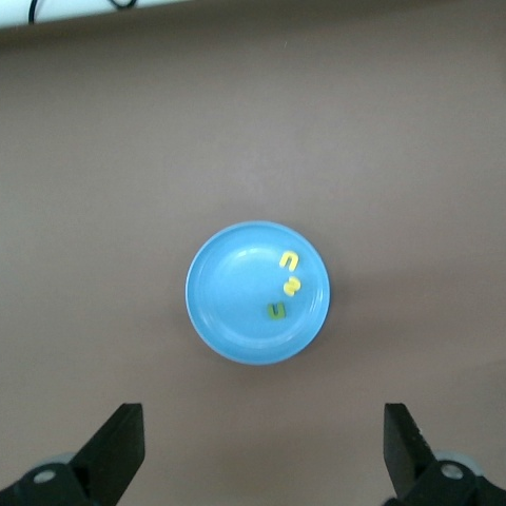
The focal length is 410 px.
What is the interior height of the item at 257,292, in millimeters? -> 18 mm.
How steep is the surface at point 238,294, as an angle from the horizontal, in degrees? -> 1 degree.
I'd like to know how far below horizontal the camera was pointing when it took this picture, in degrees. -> 84 degrees.
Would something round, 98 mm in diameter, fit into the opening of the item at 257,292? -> Yes.
